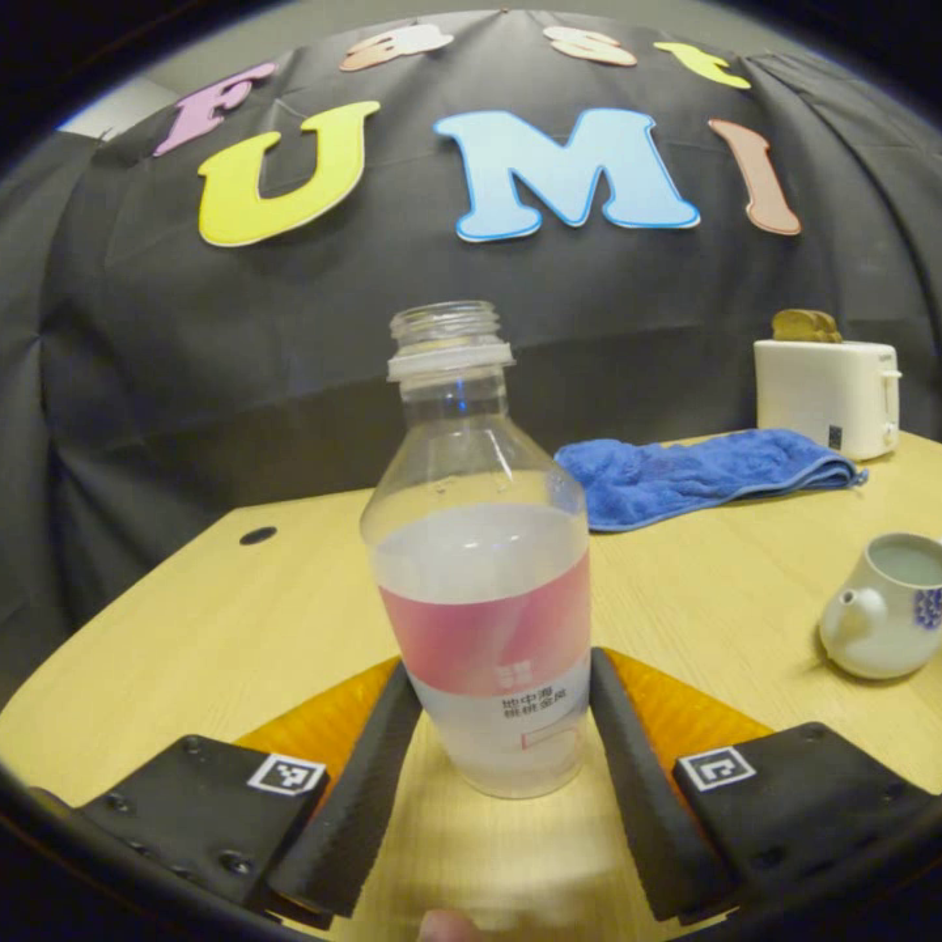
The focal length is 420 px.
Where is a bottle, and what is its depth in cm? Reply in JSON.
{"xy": [475, 525], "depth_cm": 9.3}
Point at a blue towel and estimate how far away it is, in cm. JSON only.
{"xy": [650, 482], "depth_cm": 42.3}
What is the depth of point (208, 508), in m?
0.632
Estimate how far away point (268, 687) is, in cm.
22.4
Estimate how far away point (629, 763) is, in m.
0.074
